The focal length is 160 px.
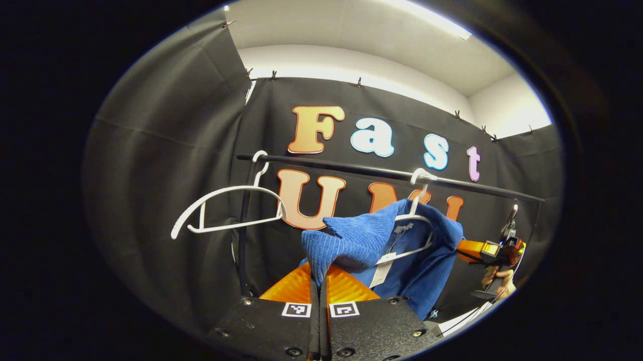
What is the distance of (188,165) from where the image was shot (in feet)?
1.450

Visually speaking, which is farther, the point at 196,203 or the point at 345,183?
the point at 345,183

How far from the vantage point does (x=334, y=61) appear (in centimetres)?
86.9

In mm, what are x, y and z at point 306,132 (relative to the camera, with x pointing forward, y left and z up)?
(731, 75, 274)

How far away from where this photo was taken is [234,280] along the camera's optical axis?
669 mm

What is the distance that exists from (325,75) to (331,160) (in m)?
0.704

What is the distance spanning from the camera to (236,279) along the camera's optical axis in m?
0.692

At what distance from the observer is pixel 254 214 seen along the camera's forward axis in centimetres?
74.2

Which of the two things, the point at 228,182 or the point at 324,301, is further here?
the point at 228,182

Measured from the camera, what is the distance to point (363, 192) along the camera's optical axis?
2.268ft

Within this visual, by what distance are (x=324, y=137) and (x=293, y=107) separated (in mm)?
269

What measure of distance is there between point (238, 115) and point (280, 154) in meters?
0.381

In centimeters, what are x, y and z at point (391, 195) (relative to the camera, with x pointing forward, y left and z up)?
(68.7, -32.0, -6.4)

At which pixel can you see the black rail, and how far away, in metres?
(351,168), 0.275 metres

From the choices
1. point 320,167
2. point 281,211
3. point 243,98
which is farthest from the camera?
point 243,98

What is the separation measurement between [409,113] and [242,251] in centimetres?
104.0

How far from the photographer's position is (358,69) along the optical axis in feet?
2.840

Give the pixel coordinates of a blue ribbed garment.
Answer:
(382, 245)

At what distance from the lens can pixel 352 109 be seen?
75.2 cm

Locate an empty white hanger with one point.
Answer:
(226,210)
